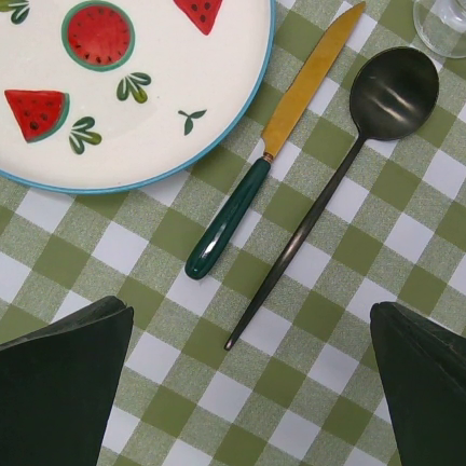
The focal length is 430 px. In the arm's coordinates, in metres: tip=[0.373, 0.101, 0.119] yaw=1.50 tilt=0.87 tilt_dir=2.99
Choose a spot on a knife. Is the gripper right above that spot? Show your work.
Knife: pixel (303, 88)
Going straight down, the gripper lands at: (233, 285)
Offset right in the image: about 0.041 m
Offset up in the image: about 0.119 m
Image right, in the arm's axes = (cos(yaw), sin(yaw)) = (cos(1.50), sin(1.50)) = (0.071, 0.997)
Image up, in the arm's axes = (-sin(yaw), cos(yaw)) = (-0.997, 0.071)
Move = offset right * image right + offset up * image up = 0.041 * (0.071, 0.997) + 0.119 * (-0.997, 0.071) = (-0.116, 0.049) m
Target = tip + move = (0.373, 0.101) + (-0.116, 0.049) = (0.257, 0.150) m
Length of the move = sqrt((-0.116)^2 + 0.049^2) = 0.126 m
Lined up (within 0.02 m)? 0.126 >= 0.02, so no
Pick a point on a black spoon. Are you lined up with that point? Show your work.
Black spoon: pixel (394, 92)
Going straight down, the gripper lands at: (233, 285)
Offset right in the image: about 0.090 m
Offset up in the image: about 0.113 m
Image right, in the arm's axes = (cos(yaw), sin(yaw)) = (cos(1.50), sin(1.50)) = (0.071, 0.997)
Image up, in the arm's axes = (-sin(yaw), cos(yaw)) = (-0.997, 0.071)
Move = offset right * image right + offset up * image up = 0.090 * (0.071, 0.997) + 0.113 * (-0.997, 0.071) = (-0.106, 0.098) m
Target = tip + move = (0.373, 0.101) + (-0.106, 0.098) = (0.267, 0.199) m
Length of the move = sqrt((-0.106)^2 + 0.098^2) = 0.144 m
Lined up (within 0.02 m)? 0.144 >= 0.02, so no
